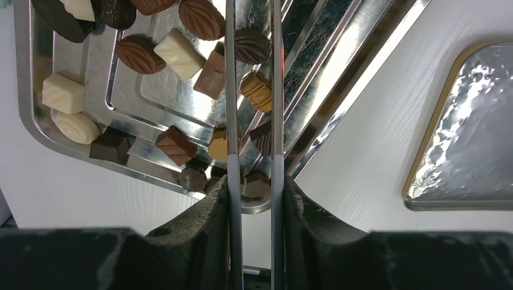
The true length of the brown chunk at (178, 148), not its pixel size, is 4 centimeters.
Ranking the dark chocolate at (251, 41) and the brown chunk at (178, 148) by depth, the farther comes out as the brown chunk.
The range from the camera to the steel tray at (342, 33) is 20 centimeters.
